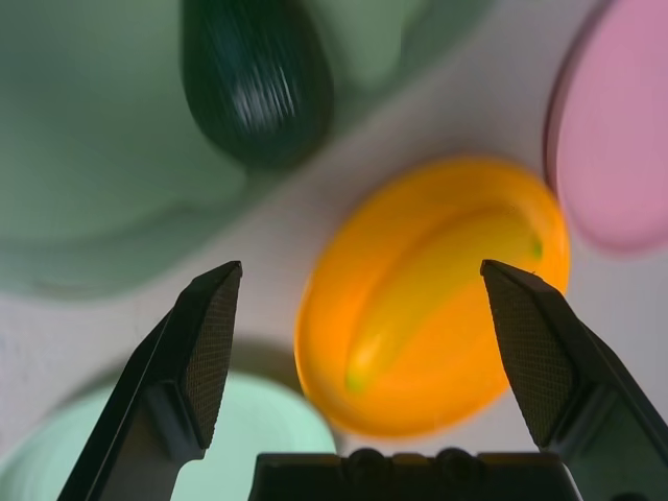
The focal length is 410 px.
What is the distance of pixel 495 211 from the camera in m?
0.252

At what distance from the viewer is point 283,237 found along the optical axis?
230 mm

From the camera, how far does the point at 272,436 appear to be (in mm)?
265

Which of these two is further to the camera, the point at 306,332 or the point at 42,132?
the point at 306,332

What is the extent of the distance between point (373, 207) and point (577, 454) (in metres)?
0.169

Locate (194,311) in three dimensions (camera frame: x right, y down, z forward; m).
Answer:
(-0.031, 0.014, 0.095)

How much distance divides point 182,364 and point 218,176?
14.3cm

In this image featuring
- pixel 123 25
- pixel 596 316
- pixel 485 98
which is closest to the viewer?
pixel 123 25

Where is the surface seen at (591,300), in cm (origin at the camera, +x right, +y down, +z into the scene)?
(20.4, 3.9, 31.5)

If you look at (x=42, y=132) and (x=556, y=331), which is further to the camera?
(x=42, y=132)

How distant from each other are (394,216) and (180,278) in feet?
0.406

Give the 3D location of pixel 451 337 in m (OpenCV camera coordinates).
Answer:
(0.085, 0.060, 0.283)

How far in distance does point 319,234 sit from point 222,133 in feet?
0.278

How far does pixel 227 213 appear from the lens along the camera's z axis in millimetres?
216

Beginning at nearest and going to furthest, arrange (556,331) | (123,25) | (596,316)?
(556,331) < (123,25) < (596,316)

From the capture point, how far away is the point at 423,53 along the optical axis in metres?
0.215

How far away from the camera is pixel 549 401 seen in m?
0.087

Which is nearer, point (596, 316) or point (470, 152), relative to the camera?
point (470, 152)

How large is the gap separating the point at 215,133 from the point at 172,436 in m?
0.127

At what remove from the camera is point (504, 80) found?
9.26 inches

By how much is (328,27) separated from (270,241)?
11.2cm

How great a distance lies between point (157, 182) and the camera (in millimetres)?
201

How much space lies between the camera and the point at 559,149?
256mm
